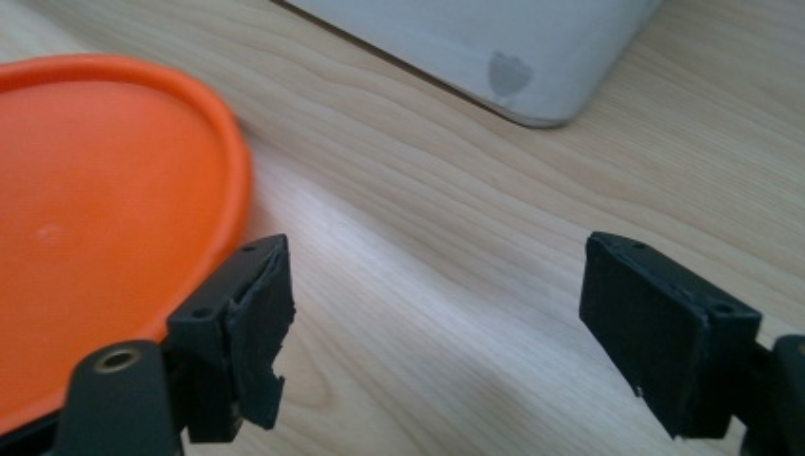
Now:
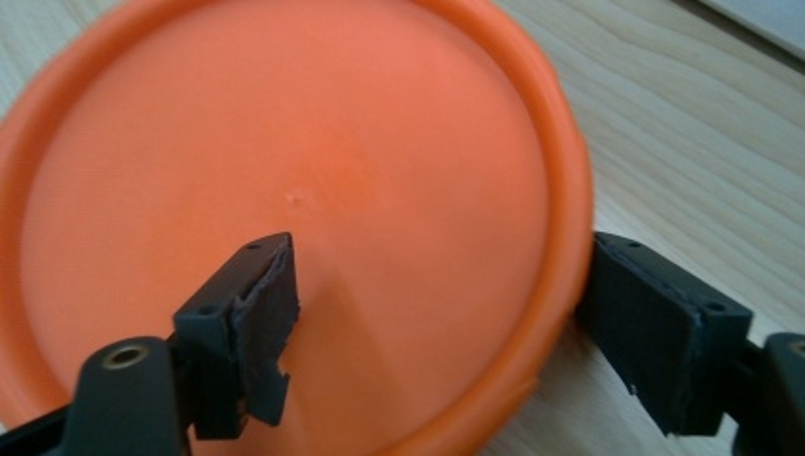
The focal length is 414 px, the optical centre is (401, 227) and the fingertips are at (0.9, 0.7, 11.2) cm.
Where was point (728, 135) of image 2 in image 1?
[390, 134]
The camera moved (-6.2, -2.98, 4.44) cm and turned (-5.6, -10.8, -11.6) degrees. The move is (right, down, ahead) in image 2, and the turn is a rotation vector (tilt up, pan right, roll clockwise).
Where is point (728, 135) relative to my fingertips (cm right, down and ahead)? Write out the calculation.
Match in image 1: (390, 134)
Lens distortion: small
Corrected for the turn = (390, 134) rotated by (5.6, 10.8, 11.6) degrees = (493, 96)
Disparity in x = 493 - 728 = -235 px
Pixels from centre = 493 - 401 = 92 px
Depth = (focal length * move right - pixels from centre * move ahead) / disparity = (414 * (-6.2) - 92 * 4.44) / (-235) = (-2566.8 - 408.48) / (-235) = -2975.28 / (-235) = 12.7 cm
Right of the camera = (x - centre x) * depth / focal length = (728 - 401) * 12.7 / 414 = 10.0 cm
Down from the camera = (y - centre y) * depth / focal length = (135 - 227) * 12.7 / 414 = -2.8 cm
Offset = (right, down, depth) - fingertips = (10.0, -2.8, 12.7) - (0.9, 0.7, 11.2) = (9.1, -3.5, 1.5) cm
Is that point where the fingertips would close? no
